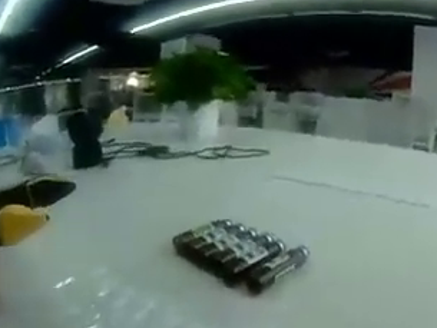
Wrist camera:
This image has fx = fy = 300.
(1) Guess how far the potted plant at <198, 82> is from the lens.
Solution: 95.9 cm
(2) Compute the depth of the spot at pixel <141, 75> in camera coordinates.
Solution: 572.1 cm
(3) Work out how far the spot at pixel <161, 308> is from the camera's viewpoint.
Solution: 21.0 cm
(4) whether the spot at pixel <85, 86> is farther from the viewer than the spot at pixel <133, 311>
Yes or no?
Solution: yes
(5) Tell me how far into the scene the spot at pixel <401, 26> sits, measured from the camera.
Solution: 410.5 cm
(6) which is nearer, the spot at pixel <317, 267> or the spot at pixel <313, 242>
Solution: the spot at pixel <317, 267>
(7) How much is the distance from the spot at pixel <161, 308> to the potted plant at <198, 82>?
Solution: 83.4 cm
